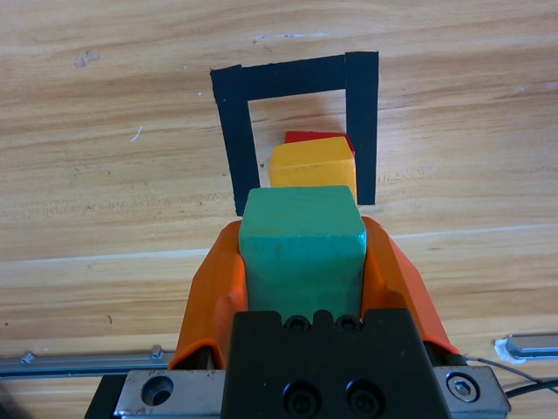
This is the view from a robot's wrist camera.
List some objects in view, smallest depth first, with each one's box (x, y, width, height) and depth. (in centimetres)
- yellow block: [269, 137, 88, 62], 15.4 cm
- red block: [285, 131, 70, 26], 22.2 cm
- metal rail: [506, 334, 52, 27], 29.6 cm
- metal rail: [0, 346, 174, 34], 33.4 cm

